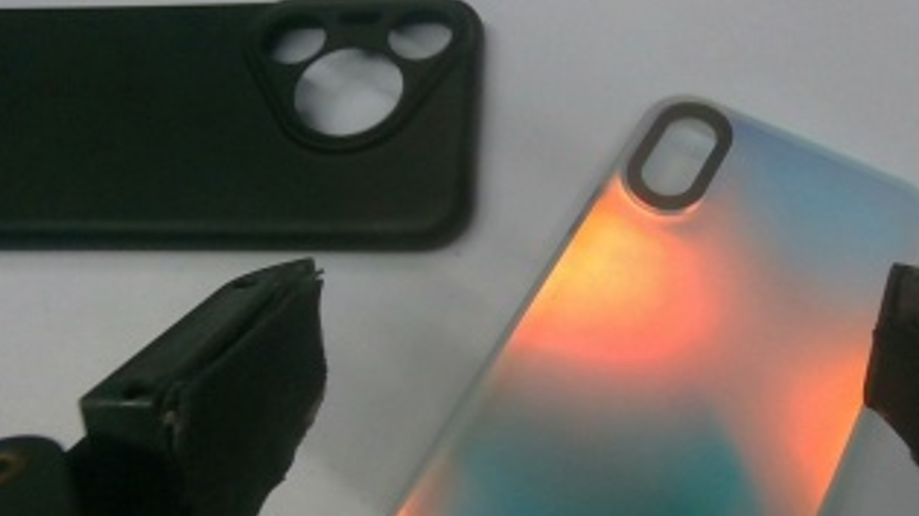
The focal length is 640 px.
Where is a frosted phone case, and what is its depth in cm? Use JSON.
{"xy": [619, 488], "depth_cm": 13.2}
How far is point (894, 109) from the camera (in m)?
0.166
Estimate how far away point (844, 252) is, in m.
0.150
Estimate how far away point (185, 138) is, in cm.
16.2
